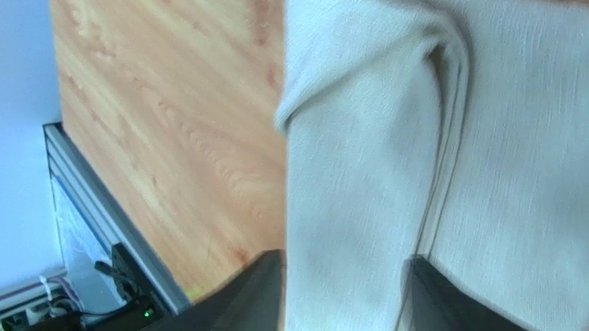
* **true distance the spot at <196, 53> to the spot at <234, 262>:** 15 cm
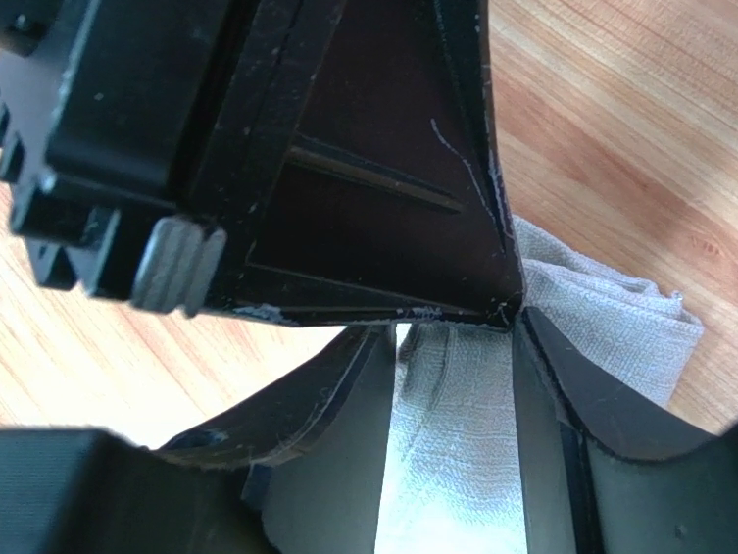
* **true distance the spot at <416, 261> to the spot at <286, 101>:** 5 cm
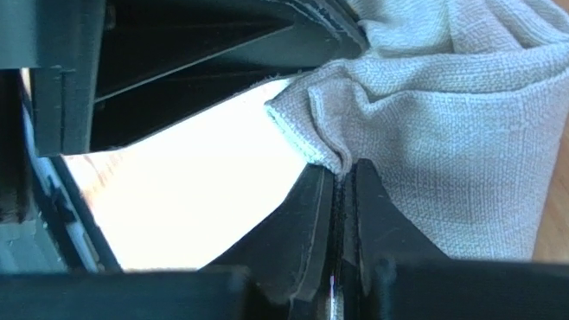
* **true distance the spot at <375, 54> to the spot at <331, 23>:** 2 cm
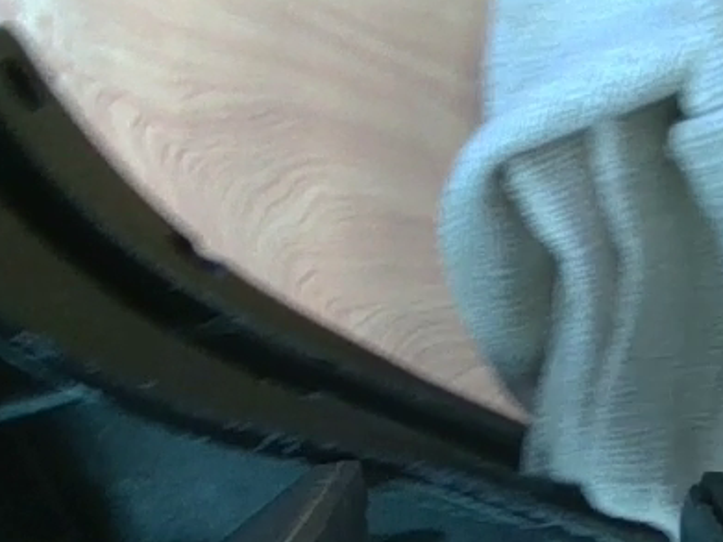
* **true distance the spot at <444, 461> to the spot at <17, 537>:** 5 cm
